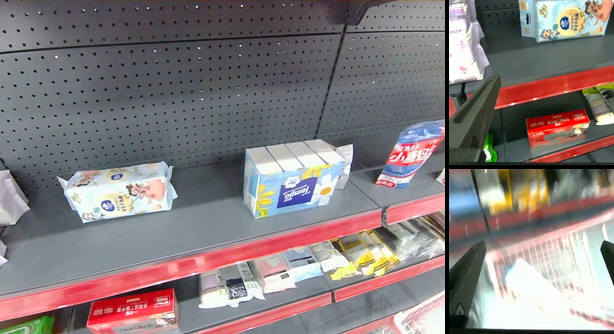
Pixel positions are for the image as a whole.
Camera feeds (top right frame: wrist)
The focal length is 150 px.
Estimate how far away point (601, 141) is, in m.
0.658
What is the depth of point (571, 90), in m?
0.329
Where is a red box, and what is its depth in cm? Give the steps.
Location: (557, 127)
Opposite edges: (527, 133), (590, 122)
Size in pixels = √((590 − 527)² + (133 − 122)²) = 64 px
Physical size ≈ 23.8 cm
Depth = focal length × physical size / size in pixels = 150 × 23.8 / 64 = 55.8 cm
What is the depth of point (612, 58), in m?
0.349
